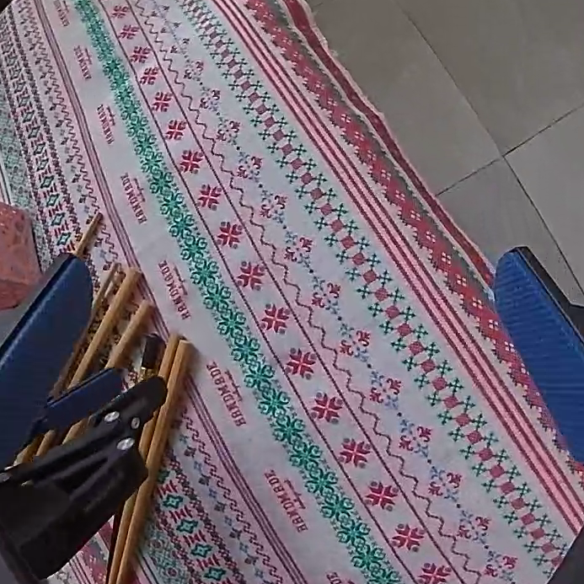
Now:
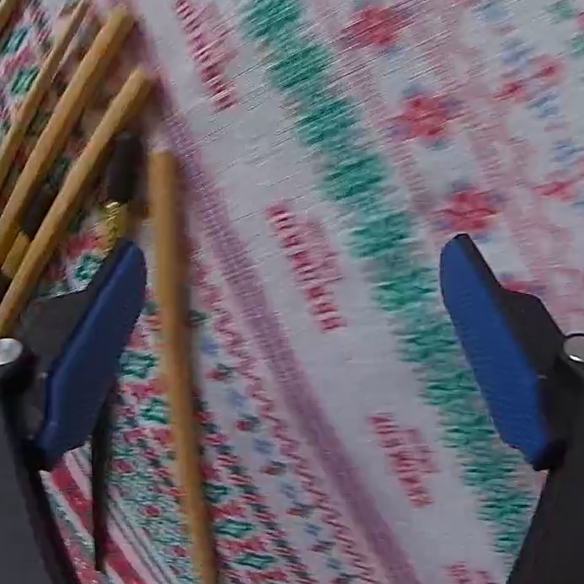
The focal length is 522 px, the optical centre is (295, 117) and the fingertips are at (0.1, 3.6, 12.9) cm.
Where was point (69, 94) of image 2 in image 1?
[110, 311]
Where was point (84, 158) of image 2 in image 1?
[119, 345]
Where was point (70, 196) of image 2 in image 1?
[112, 365]
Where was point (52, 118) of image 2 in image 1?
[101, 323]
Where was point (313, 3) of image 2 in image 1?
[224, 269]
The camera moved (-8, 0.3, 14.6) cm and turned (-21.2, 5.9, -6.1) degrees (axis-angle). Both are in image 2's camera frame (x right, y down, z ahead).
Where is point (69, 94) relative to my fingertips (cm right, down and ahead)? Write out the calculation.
Match in image 1: (110, 311)
Lens distortion: too large to triangulate
Depth by eye ≈ 15.9 cm
Right of the camera ≈ -7.4 cm
Down from the camera ≈ -0.7 cm
Offset = (right, down, depth) - fingertips = (-7.4, -0.7, 15.9) - (0.1, 3.6, 12.9) = (-7.5, -4.3, 3.0) cm
Would the fingertips close on that exact spot? no
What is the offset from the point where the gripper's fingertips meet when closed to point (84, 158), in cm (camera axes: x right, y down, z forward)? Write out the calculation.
Match in image 1: (119, 345)
Lens distortion: too large to triangulate
Depth by eye ≈ 15.5 cm
Right of the camera ≈ -6.7 cm
Down from the camera ≈ 1.3 cm
Offset = (right, down, depth) - fingertips = (-6.7, 1.3, 15.5) - (0.1, 3.6, 12.9) = (-6.8, -2.3, 2.6) cm
Would the fingertips close on that exact spot? no
